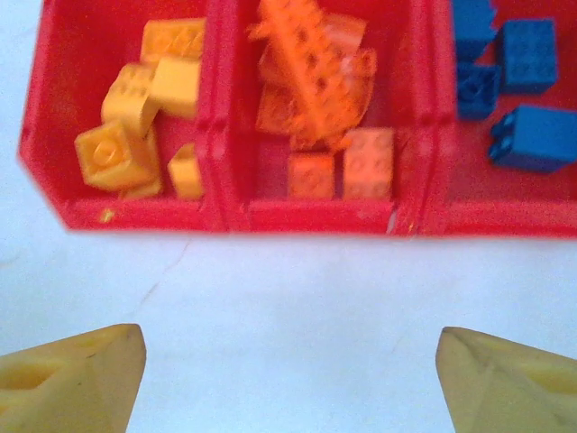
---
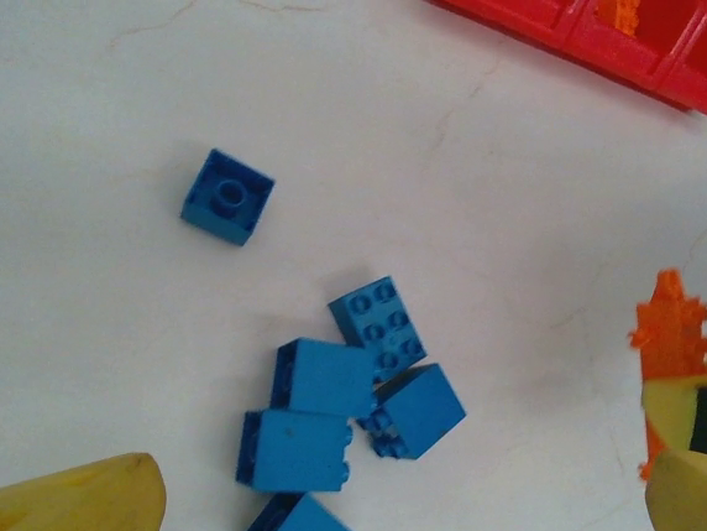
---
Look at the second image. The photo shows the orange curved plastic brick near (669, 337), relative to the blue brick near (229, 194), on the right.
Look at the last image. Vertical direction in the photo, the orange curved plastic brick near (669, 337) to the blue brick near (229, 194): up.
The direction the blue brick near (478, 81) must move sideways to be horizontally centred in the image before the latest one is left.
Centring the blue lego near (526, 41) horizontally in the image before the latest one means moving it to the left.
